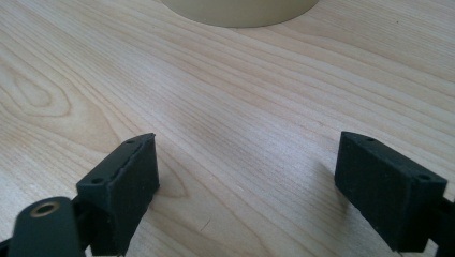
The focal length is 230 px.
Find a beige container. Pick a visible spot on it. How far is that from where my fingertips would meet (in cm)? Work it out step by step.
Where the fingertips would meet: pixel (245, 146), depth ~ 11.2 cm
Beige container: pixel (233, 13), depth ~ 14.1 cm
Ahead = object depth - fingertip depth = 14.1 - 11.2 = 2.9 cm
Right of the fingertips ~ -0.5 cm
Down from the fingertips ~ -7.9 cm
Straight-line distance = sqrt(ahead**2 + right**2 + down**2) = sqrt(2.9**2 + (-0.5)**2 + (-7.9)**2) = 8.4 cm
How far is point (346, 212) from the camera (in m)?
0.095
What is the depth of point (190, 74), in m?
0.131
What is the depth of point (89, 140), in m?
0.110
